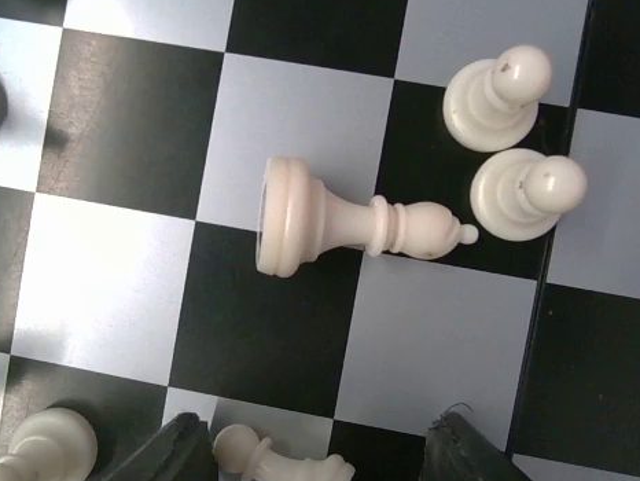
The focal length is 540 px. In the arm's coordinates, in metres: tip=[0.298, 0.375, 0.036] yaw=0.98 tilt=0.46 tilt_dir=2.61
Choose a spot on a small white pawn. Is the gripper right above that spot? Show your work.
Small white pawn: pixel (522, 190)
Going straight down, the gripper lands at: (317, 434)
Error right in the picture ≈ 0.031 m
Error up in the picture ≈ 0.042 m
Picture right, in the arm's axes = (cos(yaw), sin(yaw)) = (cos(0.98), sin(0.98)) = (0.557, 0.830)
Picture up, in the arm's axes = (-sin(yaw), cos(yaw)) = (-0.830, 0.557)
Move = error right × picture right + error up × picture up = 0.031 × (0.557, 0.830) + 0.042 × (-0.830, 0.557) = (-0.018, 0.049) m
Goal = tip + move = (0.298, 0.375) + (-0.018, 0.049) = (0.280, 0.424) m
Distance to move = √((-0.018)² + 0.049²) = 0.052 m
Lined up (within 0.02 m)? 0.052 ≥ 0.02, so no
